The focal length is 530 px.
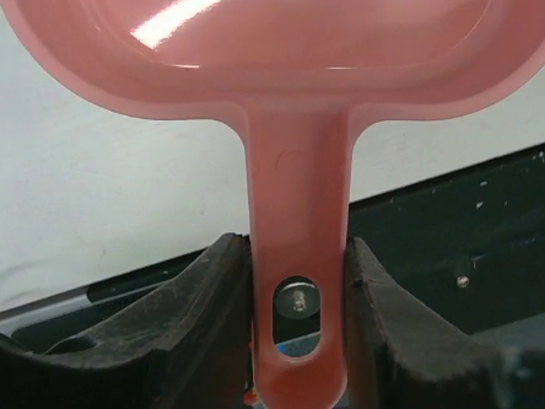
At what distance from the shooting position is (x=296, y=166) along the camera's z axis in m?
0.130

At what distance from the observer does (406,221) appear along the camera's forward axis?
0.317 m

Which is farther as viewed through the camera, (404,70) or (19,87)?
(19,87)

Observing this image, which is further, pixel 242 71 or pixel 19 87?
pixel 19 87

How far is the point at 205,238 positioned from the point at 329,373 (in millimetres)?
191

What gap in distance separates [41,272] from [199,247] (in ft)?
0.315

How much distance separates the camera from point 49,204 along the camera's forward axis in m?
0.304

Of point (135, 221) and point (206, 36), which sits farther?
point (135, 221)

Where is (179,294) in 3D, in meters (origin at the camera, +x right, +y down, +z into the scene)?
(-0.017, 0.016, 0.099)

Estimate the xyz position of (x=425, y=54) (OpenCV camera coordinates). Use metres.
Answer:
(0.043, -0.042, 0.144)

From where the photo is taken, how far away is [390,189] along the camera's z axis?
306mm

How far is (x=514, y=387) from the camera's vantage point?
0.031 metres

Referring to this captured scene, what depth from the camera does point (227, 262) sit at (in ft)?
0.387

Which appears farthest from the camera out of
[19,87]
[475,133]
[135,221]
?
[135,221]

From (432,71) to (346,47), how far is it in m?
0.025

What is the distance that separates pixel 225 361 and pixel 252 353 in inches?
1.46

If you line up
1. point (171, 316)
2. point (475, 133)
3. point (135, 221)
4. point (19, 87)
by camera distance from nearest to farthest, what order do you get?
point (171, 316)
point (19, 87)
point (475, 133)
point (135, 221)

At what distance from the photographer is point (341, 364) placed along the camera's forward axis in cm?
13.7

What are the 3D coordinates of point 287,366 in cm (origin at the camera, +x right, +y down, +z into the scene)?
(0.4, 4.2, 14.1)

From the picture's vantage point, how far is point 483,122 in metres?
0.284

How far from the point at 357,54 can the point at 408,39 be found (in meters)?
0.015

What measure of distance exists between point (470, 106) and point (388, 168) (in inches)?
6.76

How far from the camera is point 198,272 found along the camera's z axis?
4.43 inches
